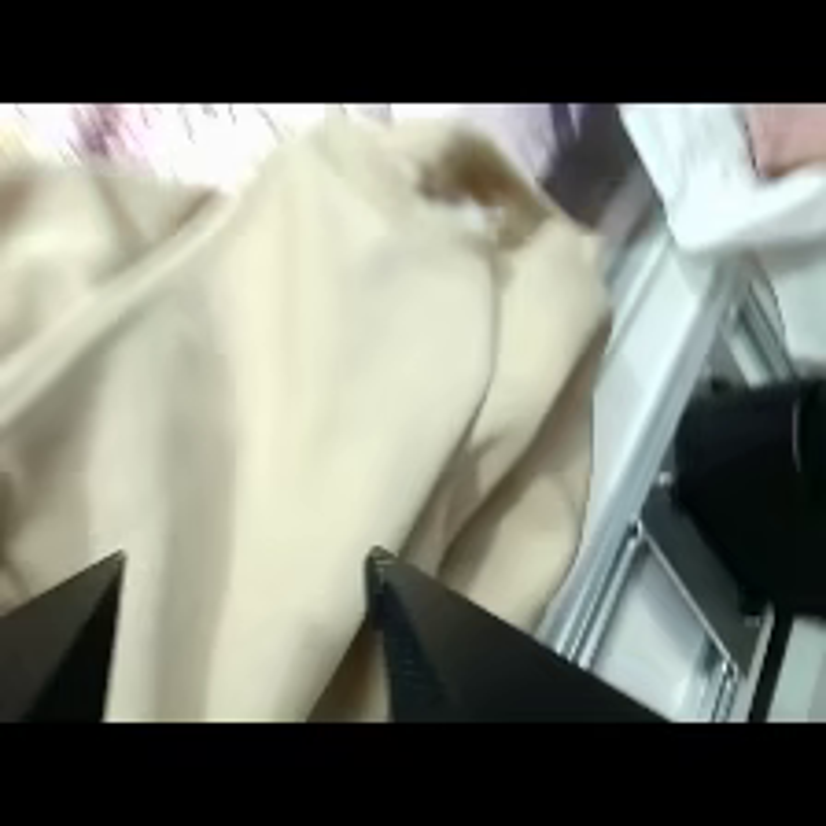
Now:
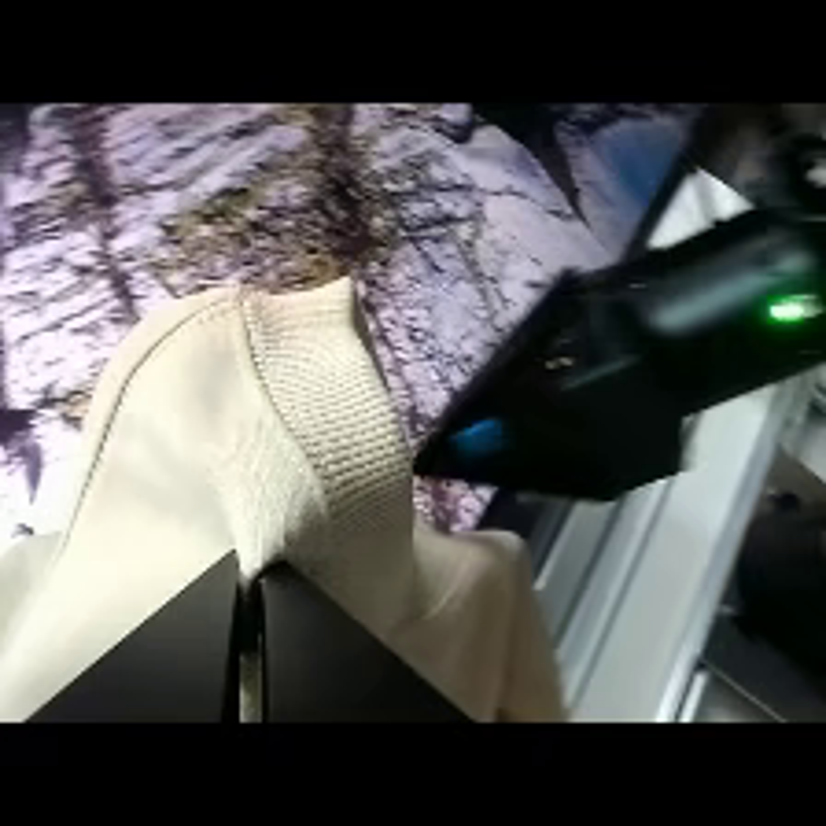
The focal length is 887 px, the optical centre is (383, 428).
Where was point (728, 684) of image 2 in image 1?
[654, 544]
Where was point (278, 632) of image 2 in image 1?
on the gripper
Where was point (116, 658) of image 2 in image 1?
on the gripper
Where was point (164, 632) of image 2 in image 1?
on the gripper
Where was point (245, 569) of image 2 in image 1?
moved
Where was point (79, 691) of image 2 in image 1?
on the gripper
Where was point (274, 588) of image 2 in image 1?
on the gripper
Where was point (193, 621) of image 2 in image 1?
on the gripper
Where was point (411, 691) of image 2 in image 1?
on the gripper
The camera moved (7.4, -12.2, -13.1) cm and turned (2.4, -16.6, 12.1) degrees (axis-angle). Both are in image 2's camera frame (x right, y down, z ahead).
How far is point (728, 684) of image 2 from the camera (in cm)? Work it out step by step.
Match in image 1: (654, 544)
Lens distortion: small
Without the rotation = (654, 544) rotated by (-2.4, 16.6, -12.1) degrees = (1000, 504)
Disparity in x = 1000 - 728 = 272 px
Pixels from centre = 1000 - 383 = 617 px
Depth = (focal length * move right - pixels from centre * move ahead) / disparity = (887 * 7.4 - 617 * (-13.1)) / 272 = (6563.8 - (-8082.7)) / 272 = 14646.5 / 272 = 53.8 cm
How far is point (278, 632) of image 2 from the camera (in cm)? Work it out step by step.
Match in image 1: it moves with the camera, so can't triangulate
Depth by eye: about 12.4 cm
